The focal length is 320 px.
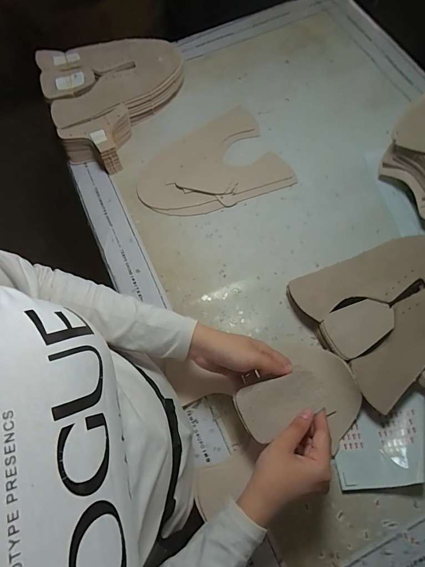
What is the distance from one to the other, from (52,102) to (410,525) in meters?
0.844

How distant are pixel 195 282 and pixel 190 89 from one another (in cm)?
41.4

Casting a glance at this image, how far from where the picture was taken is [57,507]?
15.8 cm

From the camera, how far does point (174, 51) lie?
2.018ft

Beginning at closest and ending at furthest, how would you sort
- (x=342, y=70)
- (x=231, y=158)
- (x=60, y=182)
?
(x=231, y=158), (x=342, y=70), (x=60, y=182)

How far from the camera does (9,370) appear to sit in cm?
16.7

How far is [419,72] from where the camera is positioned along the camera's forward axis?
0.665 meters

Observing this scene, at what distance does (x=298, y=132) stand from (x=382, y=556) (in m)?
0.662

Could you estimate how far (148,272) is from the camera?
0.528 meters

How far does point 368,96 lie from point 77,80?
0.564 meters

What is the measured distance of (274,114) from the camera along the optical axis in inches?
24.75

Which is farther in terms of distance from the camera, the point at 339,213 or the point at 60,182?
the point at 60,182

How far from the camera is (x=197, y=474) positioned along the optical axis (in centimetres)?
42.1

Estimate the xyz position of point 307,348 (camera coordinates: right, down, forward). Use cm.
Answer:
(14.2, 9.8, 47.9)

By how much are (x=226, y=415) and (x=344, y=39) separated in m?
0.791

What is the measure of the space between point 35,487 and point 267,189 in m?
0.530

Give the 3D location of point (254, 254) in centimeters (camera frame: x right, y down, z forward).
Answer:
(7.0, -4.8, 53.2)

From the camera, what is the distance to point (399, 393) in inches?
16.38

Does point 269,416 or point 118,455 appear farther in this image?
point 269,416

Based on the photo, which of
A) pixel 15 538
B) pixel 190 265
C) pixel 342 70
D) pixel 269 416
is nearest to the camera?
pixel 15 538

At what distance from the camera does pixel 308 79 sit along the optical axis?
2.174ft

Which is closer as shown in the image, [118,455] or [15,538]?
[15,538]

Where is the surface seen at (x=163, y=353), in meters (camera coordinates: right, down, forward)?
(-0.058, 0.082, 0.376)
